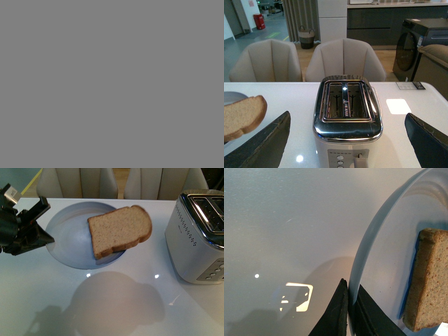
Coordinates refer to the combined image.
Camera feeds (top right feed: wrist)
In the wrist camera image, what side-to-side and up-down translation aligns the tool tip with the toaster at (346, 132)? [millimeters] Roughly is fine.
right: 13; down: 144
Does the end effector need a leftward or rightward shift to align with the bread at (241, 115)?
left
